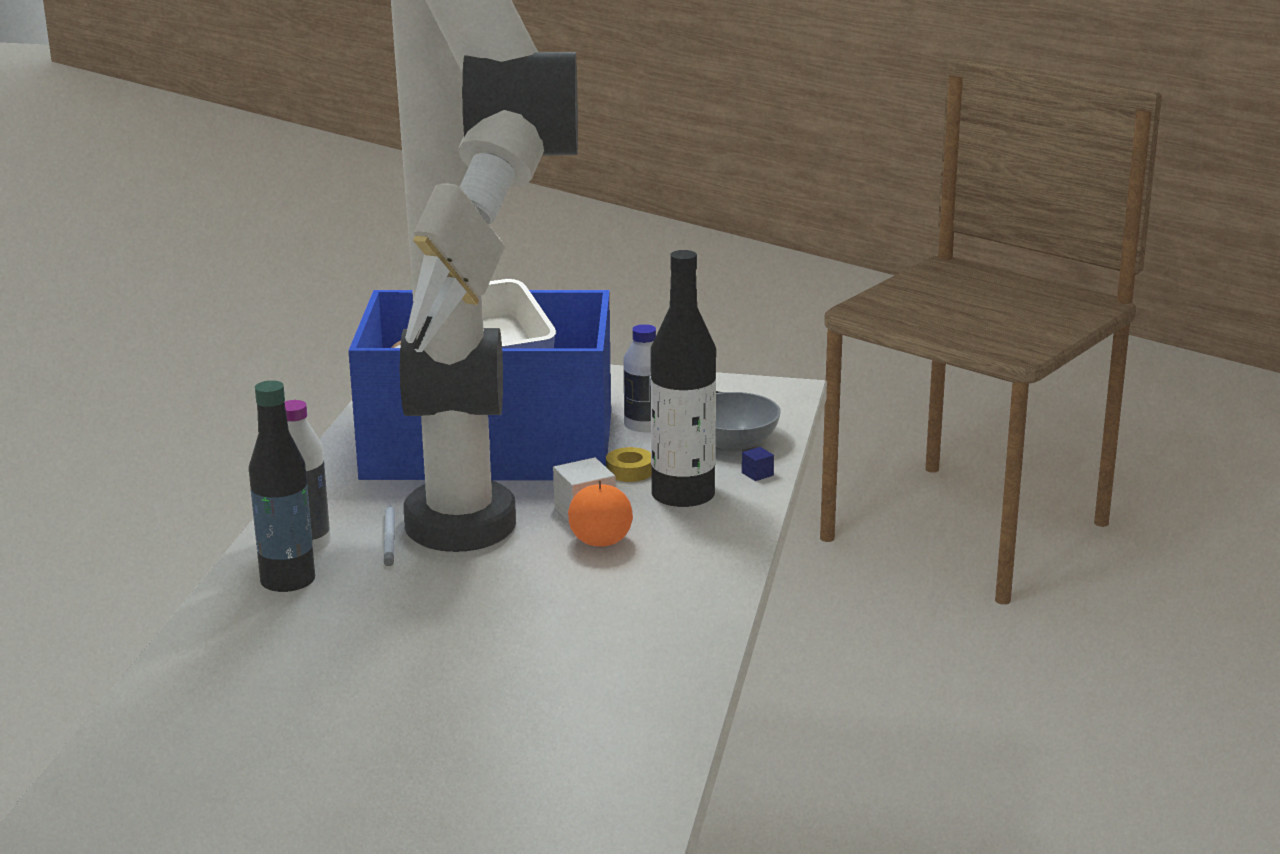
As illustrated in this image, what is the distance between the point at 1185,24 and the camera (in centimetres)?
425.8

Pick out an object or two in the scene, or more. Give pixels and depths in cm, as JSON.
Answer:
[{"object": "cube", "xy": [757, 464], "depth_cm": 232.4}]

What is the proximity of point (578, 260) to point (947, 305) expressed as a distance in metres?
1.75

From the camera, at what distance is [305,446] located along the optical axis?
6.991 ft

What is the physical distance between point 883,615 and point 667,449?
4.209 ft

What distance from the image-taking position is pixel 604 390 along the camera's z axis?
230.8 cm

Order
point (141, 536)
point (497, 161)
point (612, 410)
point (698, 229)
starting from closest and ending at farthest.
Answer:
point (497, 161), point (612, 410), point (141, 536), point (698, 229)

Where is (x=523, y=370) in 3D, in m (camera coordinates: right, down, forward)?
(-0.137, -0.067, 2.278)

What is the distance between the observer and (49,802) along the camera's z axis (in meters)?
1.75

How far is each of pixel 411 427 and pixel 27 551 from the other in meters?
1.64

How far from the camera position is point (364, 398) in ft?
7.54

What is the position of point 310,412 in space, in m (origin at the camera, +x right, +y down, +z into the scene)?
(-0.723, -0.032, 4.237)

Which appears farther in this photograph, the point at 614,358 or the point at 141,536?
the point at 614,358

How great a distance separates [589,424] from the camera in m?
2.31

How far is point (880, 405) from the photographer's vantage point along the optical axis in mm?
4247

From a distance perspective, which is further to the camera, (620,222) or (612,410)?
(620,222)

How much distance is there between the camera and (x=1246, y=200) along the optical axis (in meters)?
4.30

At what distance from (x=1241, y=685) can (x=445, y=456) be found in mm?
1659
